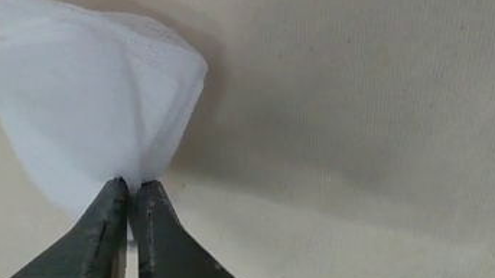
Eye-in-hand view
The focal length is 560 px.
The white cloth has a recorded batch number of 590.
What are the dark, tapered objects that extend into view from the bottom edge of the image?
They are the fingers of the gripper.
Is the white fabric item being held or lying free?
It is being held, pinched between the tips of the gripper.
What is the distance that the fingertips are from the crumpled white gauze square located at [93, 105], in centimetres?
2.5 centimeters.
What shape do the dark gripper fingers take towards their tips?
They taper and become narrower towards their tips.
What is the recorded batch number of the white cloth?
Batch number 590.
